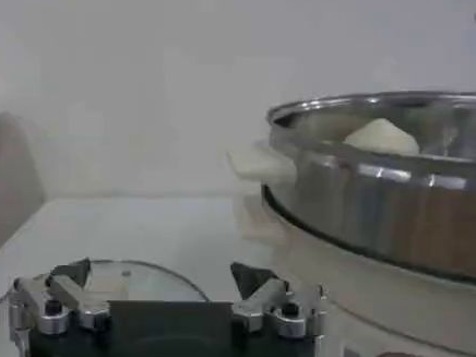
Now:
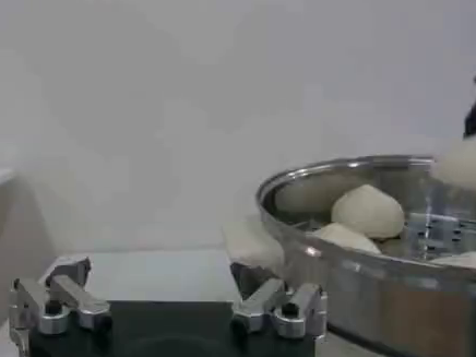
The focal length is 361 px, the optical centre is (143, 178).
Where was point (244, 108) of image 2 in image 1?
[250, 48]
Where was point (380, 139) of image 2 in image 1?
[392, 87]
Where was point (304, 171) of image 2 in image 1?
[318, 104]
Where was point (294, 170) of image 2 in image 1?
[307, 101]
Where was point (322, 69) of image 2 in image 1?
[338, 7]
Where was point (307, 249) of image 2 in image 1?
[324, 161]
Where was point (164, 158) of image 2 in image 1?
[162, 100]
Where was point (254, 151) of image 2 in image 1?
[258, 96]
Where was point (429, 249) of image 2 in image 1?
hidden
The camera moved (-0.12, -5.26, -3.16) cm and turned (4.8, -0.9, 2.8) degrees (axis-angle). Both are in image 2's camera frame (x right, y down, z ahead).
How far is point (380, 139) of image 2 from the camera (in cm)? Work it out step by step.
In image 1: (392, 87)
Lens distortion: small
Without the rotation = (392, 87) rotated by (-4.8, 0.9, -2.8) degrees = (392, 106)
Disparity in y = 106 − 139 = -33 px
Pixels from centre = 106 − 178 = -72 px
Depth = (focal length × move down − pixels from centre × move ahead) / disparity = (361 × (-5.26) − (-72) × (-3.16)) / (-33) = (-1898.86 − 227.52) / (-33) = -2126.38 / (-33) = 64.4 cm
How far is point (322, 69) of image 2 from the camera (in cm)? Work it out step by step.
In image 1: (338, 7)
Lens distortion: small
Without the rotation = (338, 7) rotated by (-4.8, 0.9, -2.8) degrees = (331, 32)
Disparity in y = 32 − 69 = -37 px
Pixels from centre = 32 − 178 = -146 px
Depth = (focal length × move down − pixels from centre × move ahead) / disparity = (361 × (-5.26) − (-146) × (-3.16)) / (-37) = (-1898.86 − 461.36) / (-37) = -2360.22 / (-37) = 63.8 cm
